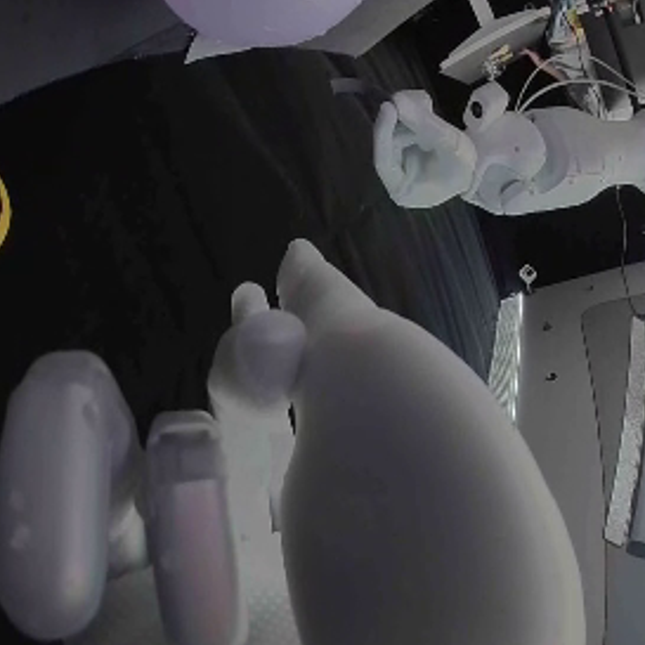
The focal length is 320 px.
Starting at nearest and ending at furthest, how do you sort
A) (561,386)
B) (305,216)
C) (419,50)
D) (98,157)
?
(98,157)
(305,216)
(561,386)
(419,50)

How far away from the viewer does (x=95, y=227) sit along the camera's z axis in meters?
0.521

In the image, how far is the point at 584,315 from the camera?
6.320 feet

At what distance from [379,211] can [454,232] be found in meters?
0.942

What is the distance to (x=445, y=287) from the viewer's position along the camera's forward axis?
1710 millimetres

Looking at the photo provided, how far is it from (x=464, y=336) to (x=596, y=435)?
2.969 feet

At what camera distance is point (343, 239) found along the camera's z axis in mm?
1096

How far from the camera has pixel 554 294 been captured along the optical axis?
2.308m

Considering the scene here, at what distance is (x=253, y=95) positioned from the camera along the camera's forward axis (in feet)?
2.984

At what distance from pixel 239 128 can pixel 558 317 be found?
7.988ft

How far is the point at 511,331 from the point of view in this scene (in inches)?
89.87

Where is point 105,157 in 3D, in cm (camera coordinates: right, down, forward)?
(-44.8, -29.1, 55.3)

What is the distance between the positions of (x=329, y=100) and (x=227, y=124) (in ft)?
1.822

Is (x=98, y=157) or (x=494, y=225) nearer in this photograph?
(x=98, y=157)

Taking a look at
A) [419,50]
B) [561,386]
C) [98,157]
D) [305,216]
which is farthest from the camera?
[419,50]

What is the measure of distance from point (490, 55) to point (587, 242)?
5.085 ft

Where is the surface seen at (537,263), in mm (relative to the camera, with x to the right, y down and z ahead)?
(1869, -471, 2421)

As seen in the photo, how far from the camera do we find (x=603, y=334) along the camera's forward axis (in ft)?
5.571

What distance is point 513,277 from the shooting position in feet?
8.509

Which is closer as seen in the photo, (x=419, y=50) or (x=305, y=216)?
(x=305, y=216)

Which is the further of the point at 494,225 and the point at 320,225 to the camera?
the point at 494,225

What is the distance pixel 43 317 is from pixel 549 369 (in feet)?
7.967

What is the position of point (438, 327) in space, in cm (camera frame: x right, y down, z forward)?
(58.4, 1.0, 155.0)
